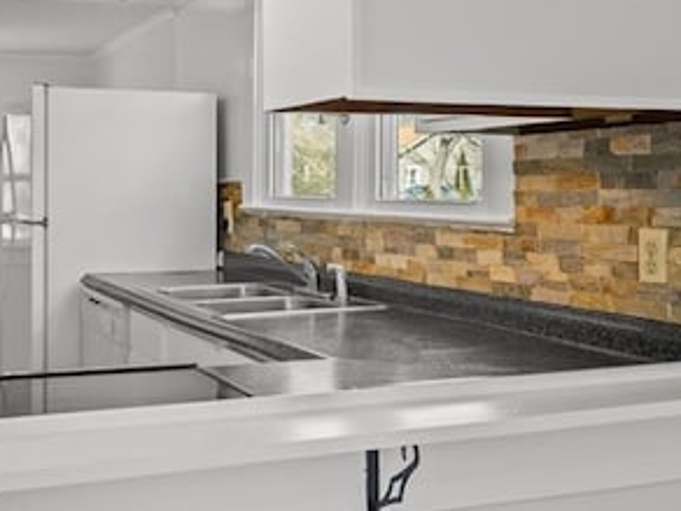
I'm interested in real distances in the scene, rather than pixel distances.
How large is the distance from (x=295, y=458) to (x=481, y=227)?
1328mm

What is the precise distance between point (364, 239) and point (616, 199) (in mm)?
1047

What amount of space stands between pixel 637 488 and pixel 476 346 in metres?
0.49

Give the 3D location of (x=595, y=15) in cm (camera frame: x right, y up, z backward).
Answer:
(39, 37, -162)

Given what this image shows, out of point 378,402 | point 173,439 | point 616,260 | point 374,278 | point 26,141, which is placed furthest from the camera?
point 26,141

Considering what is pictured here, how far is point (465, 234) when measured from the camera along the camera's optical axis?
2645mm

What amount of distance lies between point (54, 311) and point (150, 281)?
39 cm

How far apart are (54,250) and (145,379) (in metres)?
2.13

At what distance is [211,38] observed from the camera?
4.21 metres

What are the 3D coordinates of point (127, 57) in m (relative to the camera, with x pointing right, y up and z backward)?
(-1.14, 1.06, -5.39)

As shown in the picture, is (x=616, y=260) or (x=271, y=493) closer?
(x=271, y=493)

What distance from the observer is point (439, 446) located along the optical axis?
1577 millimetres

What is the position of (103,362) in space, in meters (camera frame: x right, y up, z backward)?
(-0.82, -0.37, -3.55)

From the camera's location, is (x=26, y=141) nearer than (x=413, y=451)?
No

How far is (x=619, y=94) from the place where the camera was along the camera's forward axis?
1634mm

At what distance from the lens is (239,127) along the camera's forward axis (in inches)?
156

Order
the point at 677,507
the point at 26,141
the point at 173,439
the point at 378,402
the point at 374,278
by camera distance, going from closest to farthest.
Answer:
the point at 173,439 → the point at 378,402 → the point at 677,507 → the point at 374,278 → the point at 26,141

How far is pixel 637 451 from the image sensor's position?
69.5 inches

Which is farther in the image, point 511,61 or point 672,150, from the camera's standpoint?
point 672,150

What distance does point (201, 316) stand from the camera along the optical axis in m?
2.55

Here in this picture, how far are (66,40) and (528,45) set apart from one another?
4276mm

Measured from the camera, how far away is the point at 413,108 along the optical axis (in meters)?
1.82

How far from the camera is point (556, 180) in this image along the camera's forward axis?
235 cm
